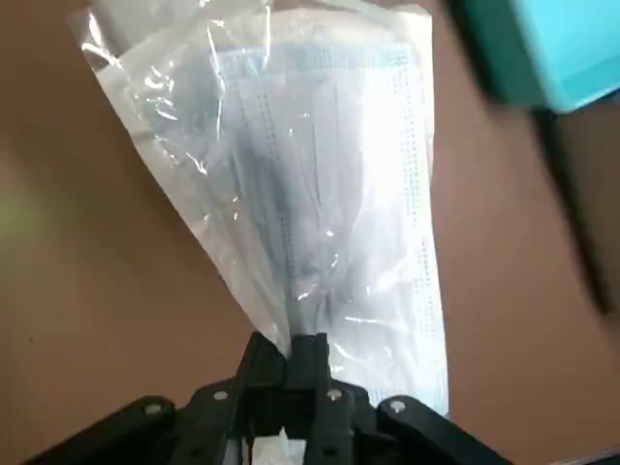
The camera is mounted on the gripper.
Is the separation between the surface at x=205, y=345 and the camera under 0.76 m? Yes
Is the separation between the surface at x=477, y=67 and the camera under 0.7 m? Yes
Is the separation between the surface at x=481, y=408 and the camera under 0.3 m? No
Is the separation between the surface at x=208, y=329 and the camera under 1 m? Yes
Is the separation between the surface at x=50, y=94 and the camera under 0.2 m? No
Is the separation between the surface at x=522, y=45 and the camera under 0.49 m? Yes
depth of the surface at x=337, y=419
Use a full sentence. The depth of the surface at x=337, y=419 is 0.090 m.
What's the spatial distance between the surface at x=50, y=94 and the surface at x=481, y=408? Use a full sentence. Taking depth into account, the surface at x=50, y=94 and the surface at x=481, y=408 are 0.582 m apart.
